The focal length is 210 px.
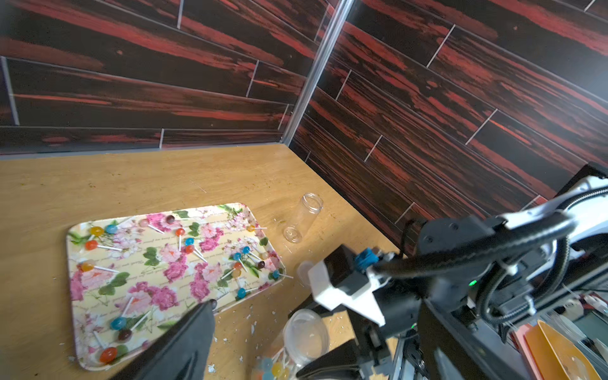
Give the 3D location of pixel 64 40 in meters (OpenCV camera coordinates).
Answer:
(-0.391, -0.224, 0.336)

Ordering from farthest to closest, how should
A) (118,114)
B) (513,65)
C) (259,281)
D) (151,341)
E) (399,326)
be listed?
(513,65), (118,114), (259,281), (151,341), (399,326)

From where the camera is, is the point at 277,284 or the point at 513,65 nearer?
the point at 277,284

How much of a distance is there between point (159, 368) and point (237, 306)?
330 millimetres

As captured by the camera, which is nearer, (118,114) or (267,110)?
(118,114)

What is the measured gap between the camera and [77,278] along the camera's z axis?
0.28 m

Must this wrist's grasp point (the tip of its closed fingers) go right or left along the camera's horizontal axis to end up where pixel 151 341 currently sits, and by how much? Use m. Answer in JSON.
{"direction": "left", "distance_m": 0.207}

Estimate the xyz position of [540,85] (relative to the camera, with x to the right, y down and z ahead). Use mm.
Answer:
(587, -259, 545)

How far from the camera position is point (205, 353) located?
91 mm

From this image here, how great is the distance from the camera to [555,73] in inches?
20.73

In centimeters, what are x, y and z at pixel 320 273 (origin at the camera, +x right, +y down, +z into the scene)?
(0.8, 6.9, 19.5)

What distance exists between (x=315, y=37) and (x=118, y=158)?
67.6 centimetres

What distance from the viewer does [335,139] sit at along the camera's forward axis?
2.814ft

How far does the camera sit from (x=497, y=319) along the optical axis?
0.683ft

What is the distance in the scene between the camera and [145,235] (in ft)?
1.20

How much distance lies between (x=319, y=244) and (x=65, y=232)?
0.47m

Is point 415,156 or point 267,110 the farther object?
point 267,110

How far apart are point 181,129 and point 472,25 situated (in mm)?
840

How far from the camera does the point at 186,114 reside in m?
0.56

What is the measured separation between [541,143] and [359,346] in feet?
2.36

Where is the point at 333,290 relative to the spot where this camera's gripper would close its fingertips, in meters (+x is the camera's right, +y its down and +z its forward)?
(0.018, 0.027, 0.084)

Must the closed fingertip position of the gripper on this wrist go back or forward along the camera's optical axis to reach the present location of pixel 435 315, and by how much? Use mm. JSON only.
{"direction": "back", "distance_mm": 21}

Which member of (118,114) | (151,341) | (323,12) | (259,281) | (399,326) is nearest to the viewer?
(399,326)

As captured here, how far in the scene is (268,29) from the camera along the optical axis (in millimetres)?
589

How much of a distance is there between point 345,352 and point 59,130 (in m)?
0.59

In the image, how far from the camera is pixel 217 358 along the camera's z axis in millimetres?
297

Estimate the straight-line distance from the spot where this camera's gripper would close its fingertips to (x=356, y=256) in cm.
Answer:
9.9
